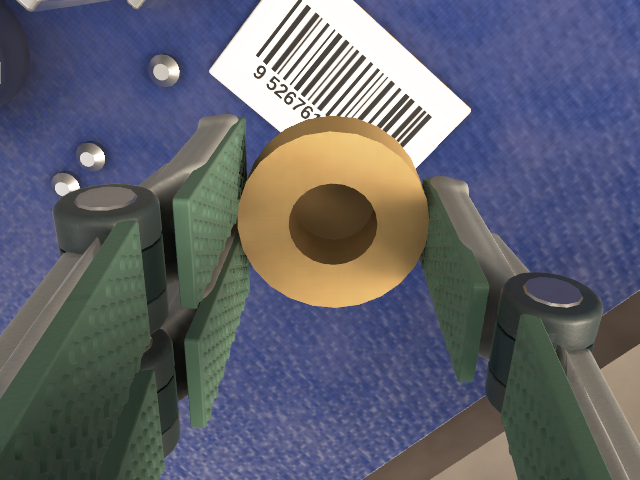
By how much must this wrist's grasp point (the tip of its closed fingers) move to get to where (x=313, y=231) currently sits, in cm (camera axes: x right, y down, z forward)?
(-0.6, -0.4, 2.4)

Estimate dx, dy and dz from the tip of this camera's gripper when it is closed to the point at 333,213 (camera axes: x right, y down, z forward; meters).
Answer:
(0.001, -0.010, 0.021)

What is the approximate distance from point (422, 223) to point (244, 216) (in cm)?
5.2

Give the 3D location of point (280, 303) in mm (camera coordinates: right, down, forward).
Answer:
(-29, 47, 451)

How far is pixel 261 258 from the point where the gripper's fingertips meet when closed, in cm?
2.3

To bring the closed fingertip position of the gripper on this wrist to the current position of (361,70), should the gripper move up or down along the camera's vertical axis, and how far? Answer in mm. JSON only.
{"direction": "up", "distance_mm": 104}

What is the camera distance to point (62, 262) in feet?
0.362

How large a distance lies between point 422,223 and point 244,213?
5.2 centimetres

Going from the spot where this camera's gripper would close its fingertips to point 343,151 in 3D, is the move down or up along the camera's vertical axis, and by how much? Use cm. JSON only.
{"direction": "up", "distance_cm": 2.5}

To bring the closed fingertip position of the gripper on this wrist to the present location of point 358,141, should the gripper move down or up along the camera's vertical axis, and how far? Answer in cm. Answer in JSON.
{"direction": "up", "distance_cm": 2.8}

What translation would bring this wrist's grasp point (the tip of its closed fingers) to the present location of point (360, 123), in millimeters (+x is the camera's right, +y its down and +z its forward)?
(8, -35, 4)

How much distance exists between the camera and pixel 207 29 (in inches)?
14.78

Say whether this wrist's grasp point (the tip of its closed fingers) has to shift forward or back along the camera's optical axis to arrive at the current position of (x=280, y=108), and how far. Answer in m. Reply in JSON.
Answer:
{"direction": "forward", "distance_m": 0.212}

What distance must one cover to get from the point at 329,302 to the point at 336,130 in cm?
5.4

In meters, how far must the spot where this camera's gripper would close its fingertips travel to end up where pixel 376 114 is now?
0.226

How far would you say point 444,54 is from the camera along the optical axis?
0.371 m

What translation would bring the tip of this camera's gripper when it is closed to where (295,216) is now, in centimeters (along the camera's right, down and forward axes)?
(-1.1, -0.9, 2.1)

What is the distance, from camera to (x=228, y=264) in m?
0.171

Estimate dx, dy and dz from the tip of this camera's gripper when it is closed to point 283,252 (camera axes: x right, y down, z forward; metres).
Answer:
(-0.015, 0.003, 0.008)

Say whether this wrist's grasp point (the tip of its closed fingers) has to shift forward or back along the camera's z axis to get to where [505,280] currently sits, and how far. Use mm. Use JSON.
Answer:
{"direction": "back", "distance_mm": 39}
